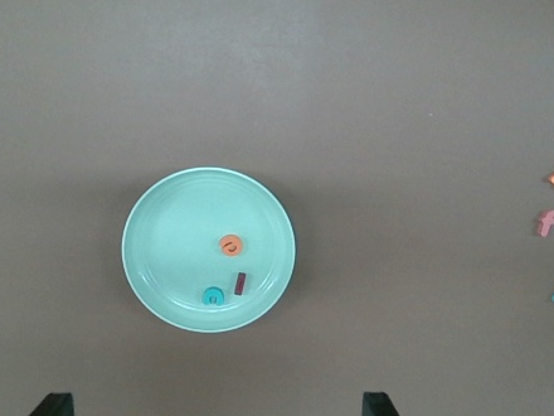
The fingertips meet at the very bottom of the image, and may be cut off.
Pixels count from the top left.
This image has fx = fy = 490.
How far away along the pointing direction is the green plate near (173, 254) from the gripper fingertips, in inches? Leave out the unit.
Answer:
16.3
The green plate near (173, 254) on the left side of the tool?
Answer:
yes
